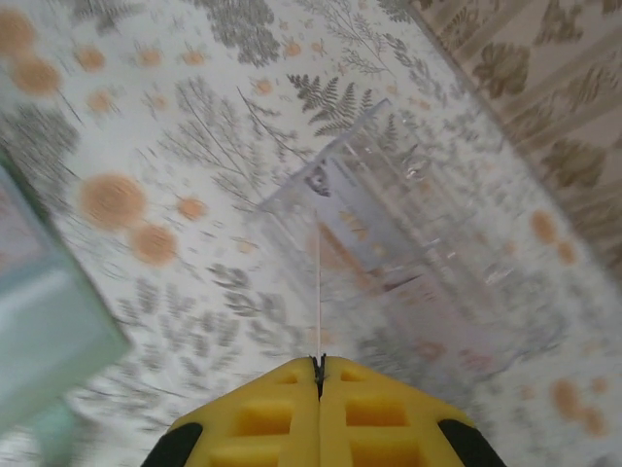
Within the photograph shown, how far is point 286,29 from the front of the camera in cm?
36.9

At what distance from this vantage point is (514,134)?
0.479 metres

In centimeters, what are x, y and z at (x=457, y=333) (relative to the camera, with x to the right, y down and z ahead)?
(10.6, 7.4, 28.0)

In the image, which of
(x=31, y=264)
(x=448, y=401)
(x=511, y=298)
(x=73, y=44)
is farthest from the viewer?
(x=511, y=298)

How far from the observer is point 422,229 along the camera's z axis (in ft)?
1.193

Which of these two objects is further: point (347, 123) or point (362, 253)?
point (347, 123)

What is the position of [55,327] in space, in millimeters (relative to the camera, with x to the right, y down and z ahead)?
(-160, 58, 233)

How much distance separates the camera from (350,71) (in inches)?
15.16

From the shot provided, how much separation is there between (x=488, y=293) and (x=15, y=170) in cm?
40.3

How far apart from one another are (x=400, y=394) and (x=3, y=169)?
28.9 centimetres

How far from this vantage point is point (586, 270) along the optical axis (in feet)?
1.444

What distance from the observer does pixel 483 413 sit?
334mm

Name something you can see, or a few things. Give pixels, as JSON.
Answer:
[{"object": "clear tray", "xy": [389, 224]}]

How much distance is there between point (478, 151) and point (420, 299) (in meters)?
0.225

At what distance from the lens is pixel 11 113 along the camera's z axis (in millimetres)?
257

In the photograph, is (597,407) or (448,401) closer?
(448,401)

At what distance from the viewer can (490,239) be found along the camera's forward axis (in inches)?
15.54

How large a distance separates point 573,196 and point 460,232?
204mm
